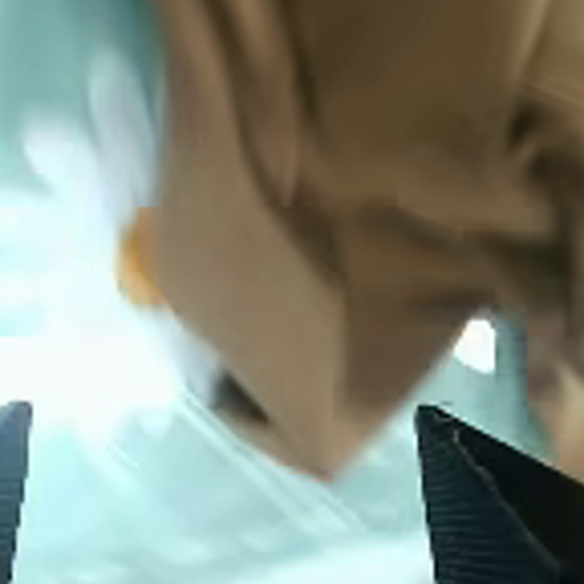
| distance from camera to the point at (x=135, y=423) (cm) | 26.8 |
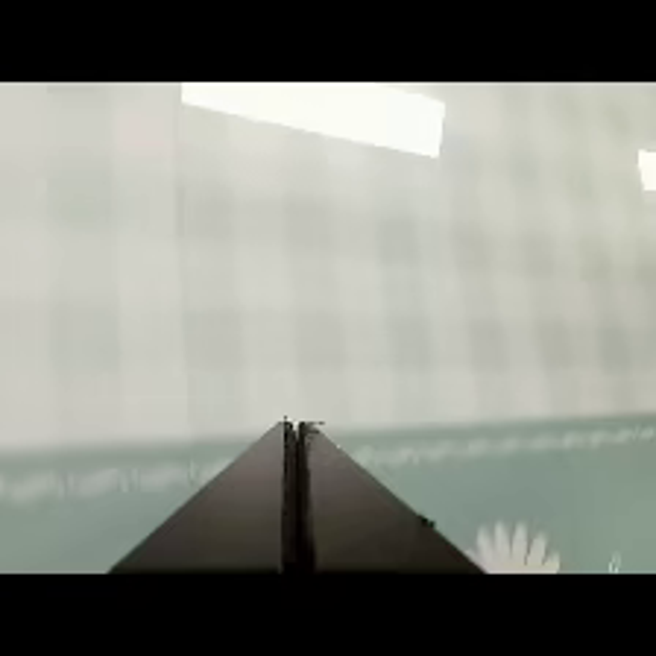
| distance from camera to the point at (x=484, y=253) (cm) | 56.2 |
